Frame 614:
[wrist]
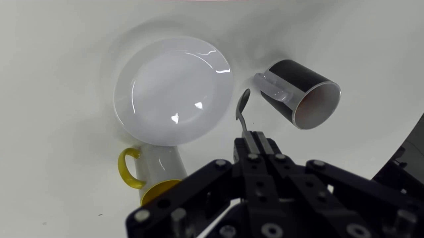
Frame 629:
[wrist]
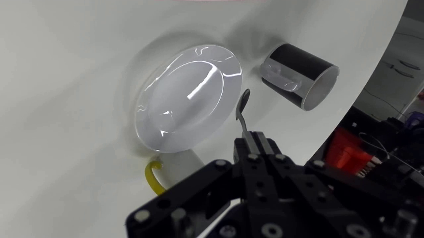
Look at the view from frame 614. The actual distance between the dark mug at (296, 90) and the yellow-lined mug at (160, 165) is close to 23.9 centimeters.
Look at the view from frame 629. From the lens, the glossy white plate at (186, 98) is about 34.6 centimeters away.
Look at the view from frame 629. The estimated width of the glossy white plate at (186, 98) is 18.7 centimeters.
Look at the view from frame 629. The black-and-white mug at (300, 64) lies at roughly 37.4 centimeters from the camera.
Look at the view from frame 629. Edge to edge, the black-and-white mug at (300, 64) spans 8.2 centimeters.
